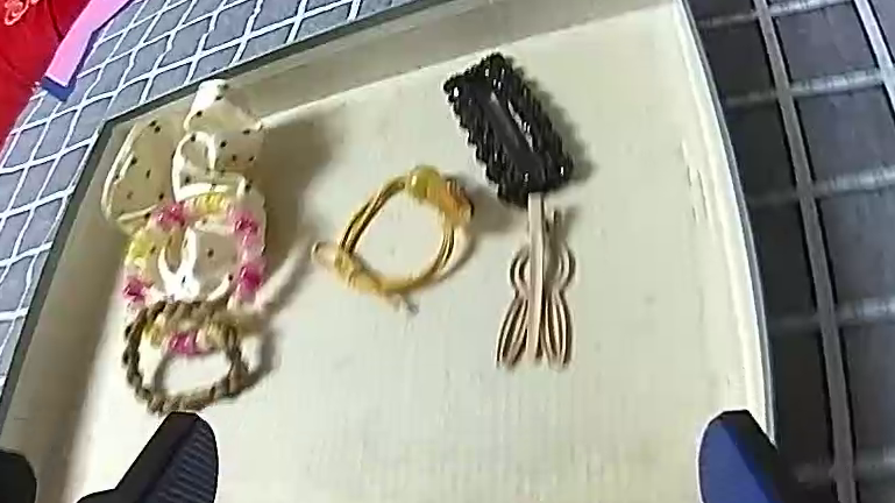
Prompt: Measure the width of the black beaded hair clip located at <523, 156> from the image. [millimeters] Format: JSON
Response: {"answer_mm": 29}

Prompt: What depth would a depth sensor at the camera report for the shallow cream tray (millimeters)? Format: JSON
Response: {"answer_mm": 216}

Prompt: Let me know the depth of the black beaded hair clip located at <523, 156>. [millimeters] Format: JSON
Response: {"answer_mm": 245}

